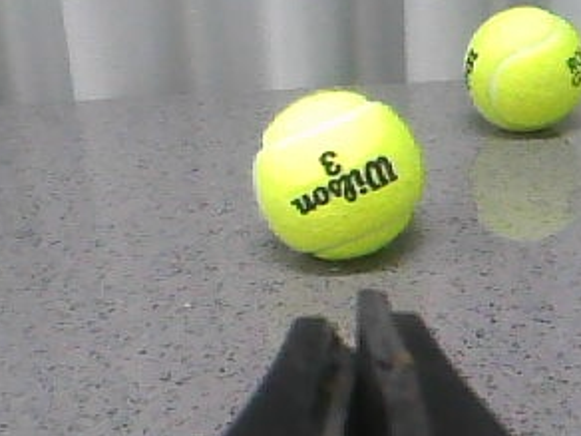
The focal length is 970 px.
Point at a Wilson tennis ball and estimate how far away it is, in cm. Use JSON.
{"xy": [524, 56], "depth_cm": 51.0}
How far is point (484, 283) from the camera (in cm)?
36.8
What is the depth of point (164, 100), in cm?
66.6
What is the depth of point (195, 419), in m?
0.296
